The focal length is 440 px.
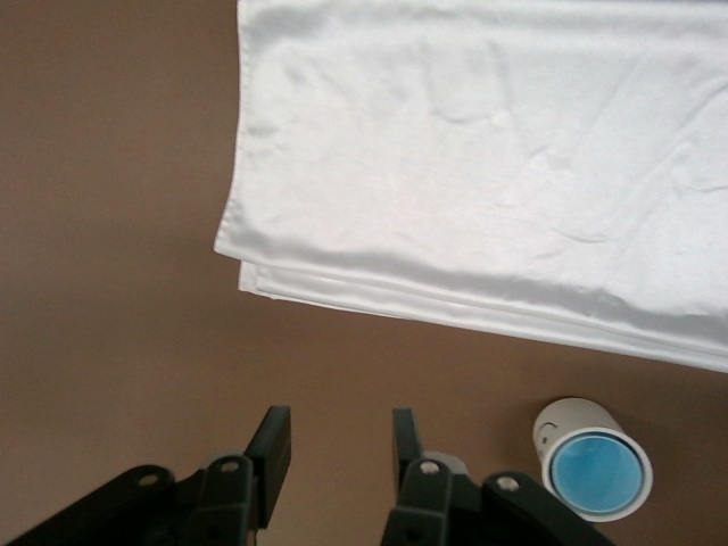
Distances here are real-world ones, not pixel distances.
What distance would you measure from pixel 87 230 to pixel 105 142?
0.120 meters

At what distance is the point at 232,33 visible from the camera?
20.28 inches

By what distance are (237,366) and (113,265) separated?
0.219 metres

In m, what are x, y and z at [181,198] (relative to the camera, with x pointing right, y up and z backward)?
(-0.235, 0.100, -0.555)

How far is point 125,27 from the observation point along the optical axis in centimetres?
54.2

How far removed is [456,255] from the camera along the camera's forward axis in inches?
19.16

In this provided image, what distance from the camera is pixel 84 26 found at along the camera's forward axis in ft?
1.816

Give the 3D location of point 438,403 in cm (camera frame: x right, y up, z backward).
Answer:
(8.3, -14.8, -51.8)

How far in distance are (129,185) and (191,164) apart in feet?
0.316

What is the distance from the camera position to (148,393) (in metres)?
0.603

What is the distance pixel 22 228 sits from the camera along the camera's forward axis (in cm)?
61.2

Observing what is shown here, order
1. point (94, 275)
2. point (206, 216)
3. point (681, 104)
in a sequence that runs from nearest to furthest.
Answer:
point (681, 104)
point (206, 216)
point (94, 275)

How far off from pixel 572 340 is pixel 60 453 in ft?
2.385

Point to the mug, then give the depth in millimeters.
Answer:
(569, 418), 441 millimeters

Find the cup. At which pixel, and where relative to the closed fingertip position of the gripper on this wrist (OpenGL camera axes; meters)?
[590, 473], offset (0.226, -0.127, -0.259)

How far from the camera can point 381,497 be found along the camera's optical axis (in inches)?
21.67

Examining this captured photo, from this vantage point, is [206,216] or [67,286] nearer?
[206,216]

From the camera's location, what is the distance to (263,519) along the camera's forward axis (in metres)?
0.126

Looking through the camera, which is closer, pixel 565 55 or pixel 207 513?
pixel 207 513
